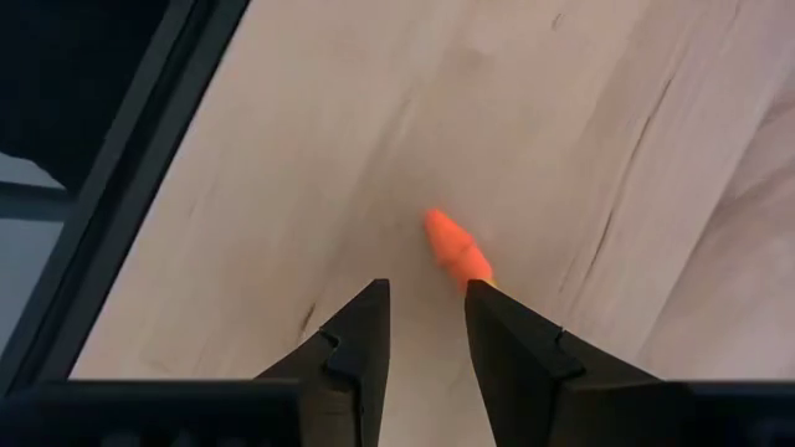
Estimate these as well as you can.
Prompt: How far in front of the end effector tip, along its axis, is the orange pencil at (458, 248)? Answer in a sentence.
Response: Measured along the approach axis, the fingertips are short of the orange pencil at (458, 248) by 0.007 m.

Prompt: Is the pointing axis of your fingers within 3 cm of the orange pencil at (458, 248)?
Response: Yes

